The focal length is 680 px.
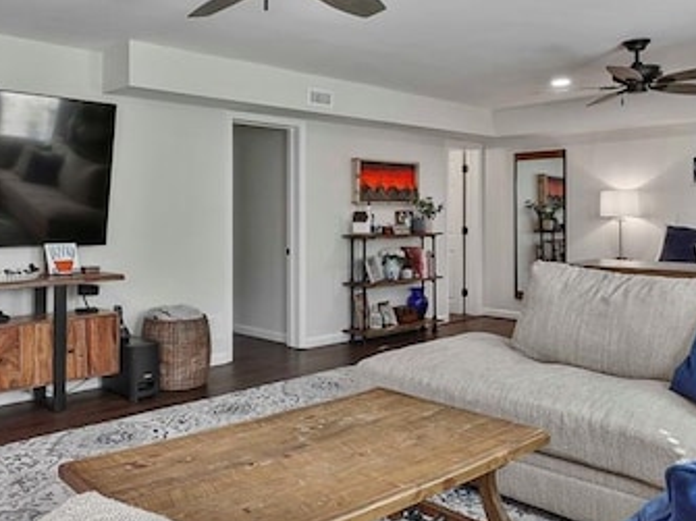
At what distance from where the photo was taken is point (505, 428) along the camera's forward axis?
98.2 inches

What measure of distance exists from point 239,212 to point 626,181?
13.2 feet

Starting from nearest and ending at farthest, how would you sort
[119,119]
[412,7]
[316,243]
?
1. [412,7]
2. [119,119]
3. [316,243]

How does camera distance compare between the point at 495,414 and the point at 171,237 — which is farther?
the point at 171,237

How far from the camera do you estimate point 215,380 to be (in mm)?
5046

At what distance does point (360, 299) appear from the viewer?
6.84 meters

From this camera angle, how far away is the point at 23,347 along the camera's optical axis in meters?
3.95

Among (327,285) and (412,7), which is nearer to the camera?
(412,7)

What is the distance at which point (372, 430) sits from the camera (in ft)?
8.02

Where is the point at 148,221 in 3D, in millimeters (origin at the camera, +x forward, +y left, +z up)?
(5003, 1510, 299)

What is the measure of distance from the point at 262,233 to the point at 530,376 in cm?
399

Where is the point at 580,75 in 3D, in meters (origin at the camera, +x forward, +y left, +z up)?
(6.05, -1.93, 1.58)

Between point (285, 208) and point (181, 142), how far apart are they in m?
1.48

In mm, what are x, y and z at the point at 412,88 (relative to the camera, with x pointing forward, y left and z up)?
(6371, -571, 1596)

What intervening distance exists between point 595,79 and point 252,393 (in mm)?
4048

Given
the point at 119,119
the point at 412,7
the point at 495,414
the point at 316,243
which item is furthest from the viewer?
the point at 316,243

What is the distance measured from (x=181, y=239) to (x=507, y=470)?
3155mm

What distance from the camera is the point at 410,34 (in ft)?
14.7

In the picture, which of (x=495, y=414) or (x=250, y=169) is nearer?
(x=495, y=414)

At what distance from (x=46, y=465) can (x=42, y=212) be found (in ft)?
5.81

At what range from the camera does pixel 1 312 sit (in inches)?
163

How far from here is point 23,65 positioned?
425 cm

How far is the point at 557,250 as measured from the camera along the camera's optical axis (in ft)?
27.1
